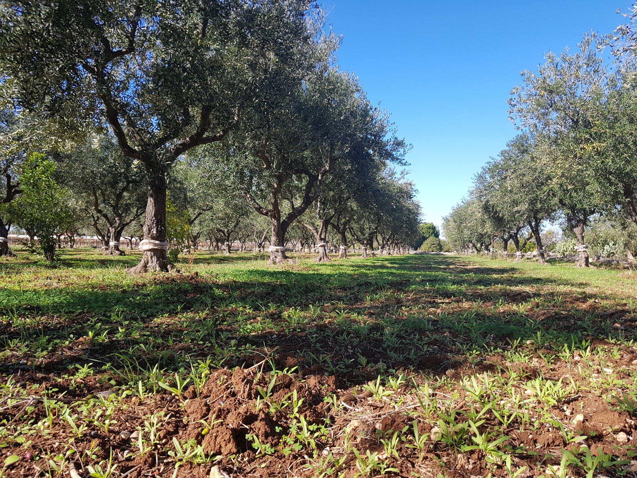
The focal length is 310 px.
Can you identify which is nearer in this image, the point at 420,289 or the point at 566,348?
the point at 566,348

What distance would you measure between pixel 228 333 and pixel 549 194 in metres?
24.7

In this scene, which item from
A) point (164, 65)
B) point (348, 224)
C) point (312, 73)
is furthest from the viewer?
point (348, 224)

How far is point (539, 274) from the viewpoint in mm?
16859

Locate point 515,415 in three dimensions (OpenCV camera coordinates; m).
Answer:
(1.61, 1.44, 2.57)

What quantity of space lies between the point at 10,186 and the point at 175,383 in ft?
84.2

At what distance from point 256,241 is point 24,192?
160 ft

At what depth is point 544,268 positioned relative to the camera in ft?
74.9

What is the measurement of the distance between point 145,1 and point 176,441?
10.2 metres

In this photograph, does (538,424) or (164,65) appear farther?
(164,65)

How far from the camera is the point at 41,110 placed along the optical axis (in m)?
9.12

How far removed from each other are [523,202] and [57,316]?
89.0ft

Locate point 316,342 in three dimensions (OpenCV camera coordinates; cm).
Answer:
(-3, 162, 490)

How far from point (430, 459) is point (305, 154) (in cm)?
1750

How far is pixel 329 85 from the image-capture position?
17047 millimetres

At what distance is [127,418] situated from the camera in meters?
2.71

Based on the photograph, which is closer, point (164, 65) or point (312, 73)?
point (164, 65)

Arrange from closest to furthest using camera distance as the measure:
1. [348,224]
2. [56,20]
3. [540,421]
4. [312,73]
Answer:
[540,421] → [56,20] → [312,73] → [348,224]

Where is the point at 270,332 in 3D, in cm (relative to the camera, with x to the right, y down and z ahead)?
(-81, 157, 529)

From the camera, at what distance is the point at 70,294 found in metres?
6.67

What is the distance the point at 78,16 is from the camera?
740 cm

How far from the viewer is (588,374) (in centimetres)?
350

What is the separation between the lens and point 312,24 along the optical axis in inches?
605
